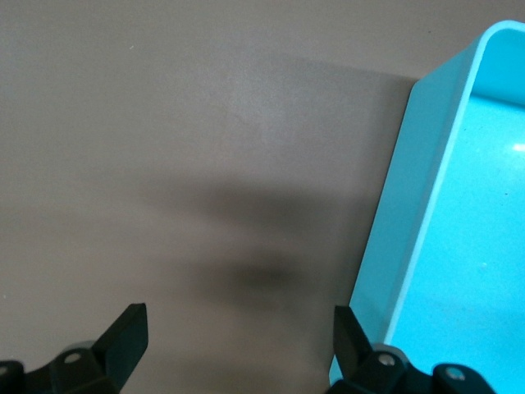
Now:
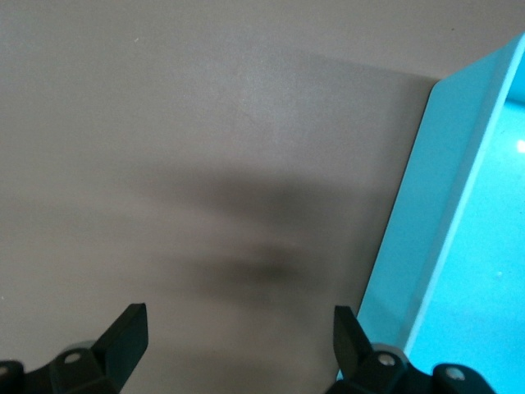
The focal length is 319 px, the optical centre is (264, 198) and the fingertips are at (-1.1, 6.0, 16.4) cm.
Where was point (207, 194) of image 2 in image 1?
[201, 196]
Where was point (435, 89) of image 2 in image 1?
[414, 89]
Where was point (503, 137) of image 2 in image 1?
[482, 132]
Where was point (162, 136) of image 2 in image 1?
[157, 138]
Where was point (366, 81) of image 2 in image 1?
[349, 82]
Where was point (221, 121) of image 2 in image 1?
[213, 122]
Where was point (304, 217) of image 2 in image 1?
[294, 217]
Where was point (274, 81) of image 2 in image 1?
[262, 84]
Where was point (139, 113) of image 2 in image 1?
[135, 117]
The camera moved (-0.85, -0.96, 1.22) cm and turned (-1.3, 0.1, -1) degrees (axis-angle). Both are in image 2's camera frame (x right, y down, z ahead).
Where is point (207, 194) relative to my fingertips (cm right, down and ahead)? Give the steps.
Match in image 1: (201, 196)
Lens distortion: small
With the camera's turn undone = (201, 196) rotated by (1.3, -0.1, 1) degrees = (201, 188)
Parallax in x = 201 - 207 = -6 px, too small to triangulate
Depth ≈ 27.8 cm
Right of the camera = (x - centre x) × depth / focal length = (207 - 264) × 27.8 / 319 = -5.0 cm
Down from the camera = (y - centre y) × depth / focal length = (194 - 198) × 27.8 / 319 = -0.3 cm
Offset = (right, down, depth) - fingertips = (-5.0, -0.3, 27.8) - (-1.1, 6.0, 16.4) = (-3.9, -6.3, 11.4) cm
Between the fingers? no
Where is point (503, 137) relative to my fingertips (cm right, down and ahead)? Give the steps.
Match in image 1: (482, 132)
Lens distortion: small
With the camera's turn undone = (482, 132) rotated by (1.3, -0.1, 1) degrees = (483, 128)
Parallax in x = 483 - 503 = -20 px
Pixels from centre = 483 - 264 = 219 px
Depth = (focal length × move right - pixels from centre × move ahead) / parallax = (319 × (-0.85) - 219 × 1.22) / (-20) = (-271.15 - 267.18) / (-20) = -538.33 / (-20) = 26.9 cm
Right of the camera ≈ 20.4 cm
Down from the camera ≈ -5.2 cm
Offset = (right, down, depth) - fingertips = (20.4, -5.2, 26.9) - (-1.1, 6.0, 16.4) = (21.5, -11.2, 10.5) cm
Between the fingers? no
